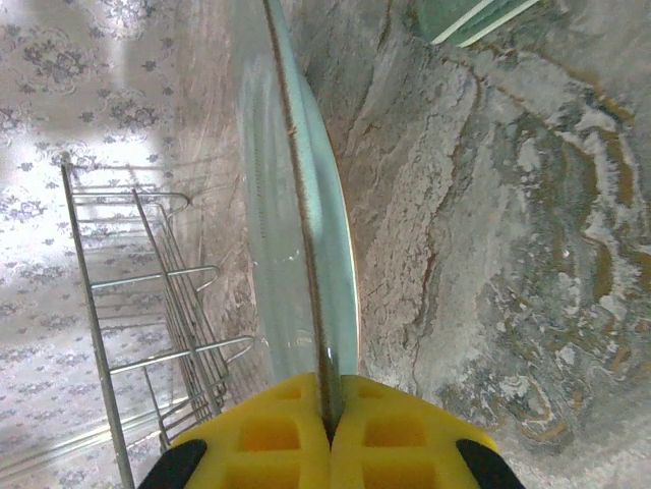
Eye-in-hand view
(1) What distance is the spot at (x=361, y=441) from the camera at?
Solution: 6.4 cm.
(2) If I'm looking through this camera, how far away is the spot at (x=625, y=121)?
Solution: 8.8 cm.
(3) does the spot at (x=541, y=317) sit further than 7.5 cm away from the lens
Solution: Yes.
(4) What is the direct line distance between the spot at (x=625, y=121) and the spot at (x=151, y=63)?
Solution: 44.3 cm.
